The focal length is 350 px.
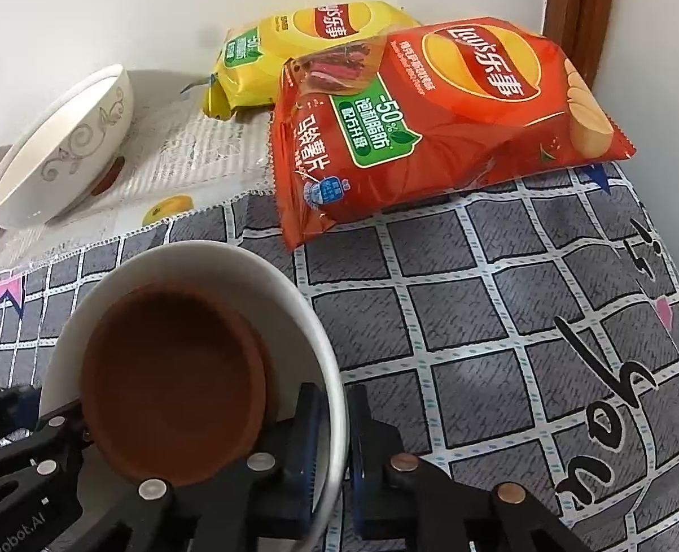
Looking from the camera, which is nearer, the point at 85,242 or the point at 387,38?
the point at 387,38

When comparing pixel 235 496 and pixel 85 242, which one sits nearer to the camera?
pixel 235 496

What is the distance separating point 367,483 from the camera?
0.068 m

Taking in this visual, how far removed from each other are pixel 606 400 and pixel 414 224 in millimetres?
111

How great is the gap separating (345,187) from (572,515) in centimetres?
14.2

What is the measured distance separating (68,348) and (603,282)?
8.60 inches

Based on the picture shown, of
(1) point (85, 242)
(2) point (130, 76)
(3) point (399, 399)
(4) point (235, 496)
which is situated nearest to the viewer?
(4) point (235, 496)

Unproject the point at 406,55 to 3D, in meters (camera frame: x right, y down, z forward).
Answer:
(0.030, -0.101, 0.133)

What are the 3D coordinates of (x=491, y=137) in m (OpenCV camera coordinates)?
(0.061, -0.057, 0.123)

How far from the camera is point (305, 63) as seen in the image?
0.458ft

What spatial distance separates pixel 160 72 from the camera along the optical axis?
271mm

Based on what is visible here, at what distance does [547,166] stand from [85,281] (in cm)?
25.8

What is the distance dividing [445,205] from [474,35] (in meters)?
0.092

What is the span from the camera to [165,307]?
117 millimetres

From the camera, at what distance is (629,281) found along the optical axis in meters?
0.117

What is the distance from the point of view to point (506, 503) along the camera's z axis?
0.057 m

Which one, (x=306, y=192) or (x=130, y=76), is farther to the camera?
(x=130, y=76)

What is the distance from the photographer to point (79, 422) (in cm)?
8.7

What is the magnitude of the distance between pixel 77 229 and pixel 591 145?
1.039 ft

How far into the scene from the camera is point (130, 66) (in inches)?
10.10

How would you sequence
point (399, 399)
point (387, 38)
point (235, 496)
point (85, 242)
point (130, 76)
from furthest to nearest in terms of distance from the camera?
point (130, 76)
point (85, 242)
point (387, 38)
point (399, 399)
point (235, 496)

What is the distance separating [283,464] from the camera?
0.239 feet

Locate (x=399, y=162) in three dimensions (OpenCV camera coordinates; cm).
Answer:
(2.3, -4.3, 12.5)
